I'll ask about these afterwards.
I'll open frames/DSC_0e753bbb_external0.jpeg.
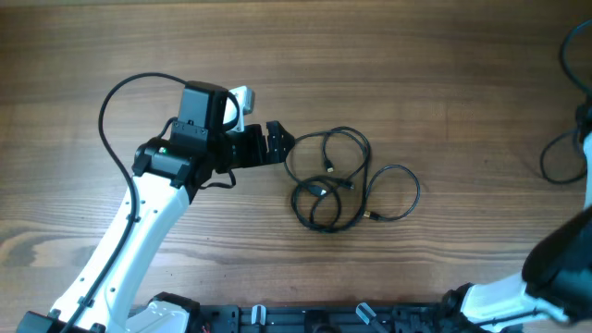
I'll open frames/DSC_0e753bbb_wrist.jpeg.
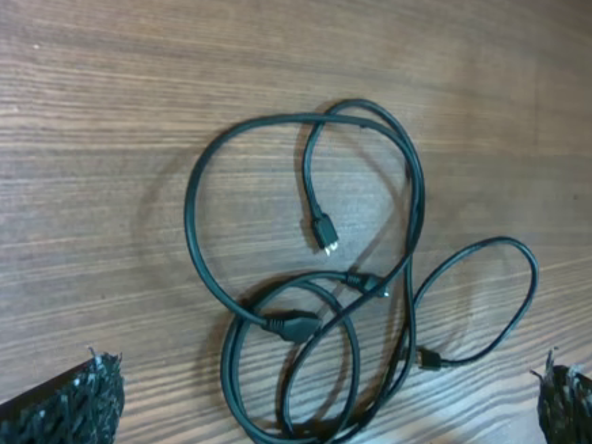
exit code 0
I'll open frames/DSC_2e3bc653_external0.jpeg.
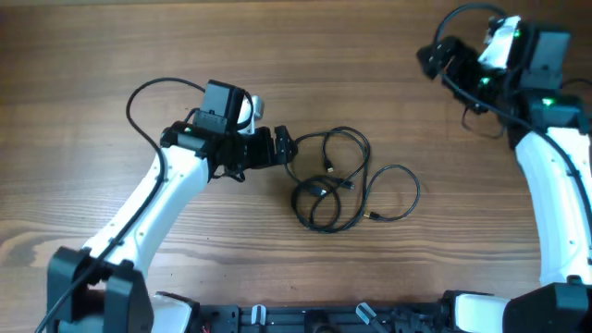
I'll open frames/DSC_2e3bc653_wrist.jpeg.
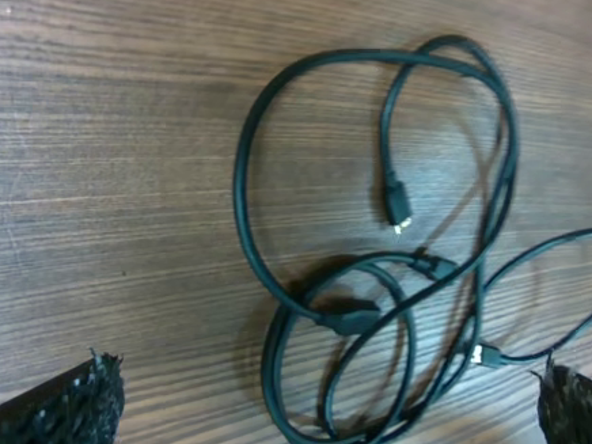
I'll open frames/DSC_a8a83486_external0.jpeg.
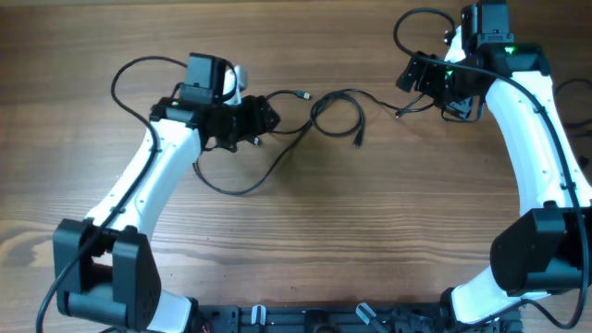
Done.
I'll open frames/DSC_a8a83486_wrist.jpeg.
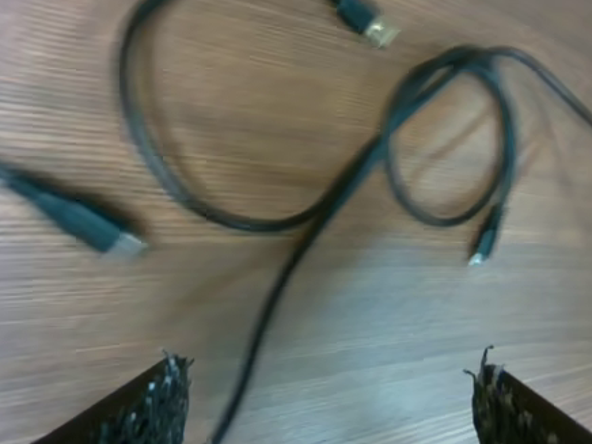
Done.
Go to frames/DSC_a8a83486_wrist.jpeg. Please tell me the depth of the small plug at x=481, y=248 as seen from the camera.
About 297mm.

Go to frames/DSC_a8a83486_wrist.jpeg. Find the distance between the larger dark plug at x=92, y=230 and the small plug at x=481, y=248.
About 239mm.

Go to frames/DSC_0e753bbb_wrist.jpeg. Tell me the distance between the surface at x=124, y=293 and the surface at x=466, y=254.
About 264mm.

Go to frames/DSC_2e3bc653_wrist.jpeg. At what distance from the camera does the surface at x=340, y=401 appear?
About 257mm.

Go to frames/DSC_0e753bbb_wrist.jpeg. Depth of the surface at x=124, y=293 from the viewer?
About 248mm.

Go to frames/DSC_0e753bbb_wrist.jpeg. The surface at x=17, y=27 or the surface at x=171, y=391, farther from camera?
The surface at x=171, y=391.

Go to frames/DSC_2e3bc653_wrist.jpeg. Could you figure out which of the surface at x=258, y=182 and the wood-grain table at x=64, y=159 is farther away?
The surface at x=258, y=182.

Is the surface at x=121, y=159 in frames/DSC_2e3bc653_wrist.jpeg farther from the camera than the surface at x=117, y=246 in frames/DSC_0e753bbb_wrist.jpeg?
Nope.

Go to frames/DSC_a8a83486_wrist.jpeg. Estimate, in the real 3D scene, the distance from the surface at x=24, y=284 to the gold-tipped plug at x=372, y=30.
About 201mm.

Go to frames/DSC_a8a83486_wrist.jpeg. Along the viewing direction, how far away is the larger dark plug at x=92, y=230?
About 186mm.

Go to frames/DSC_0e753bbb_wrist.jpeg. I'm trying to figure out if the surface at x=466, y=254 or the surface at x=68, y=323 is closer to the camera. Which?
The surface at x=68, y=323.

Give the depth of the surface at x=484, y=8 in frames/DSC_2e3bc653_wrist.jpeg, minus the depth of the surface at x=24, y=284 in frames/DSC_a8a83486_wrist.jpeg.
67mm.

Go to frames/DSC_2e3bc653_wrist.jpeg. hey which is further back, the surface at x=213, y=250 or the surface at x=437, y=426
The surface at x=437, y=426.

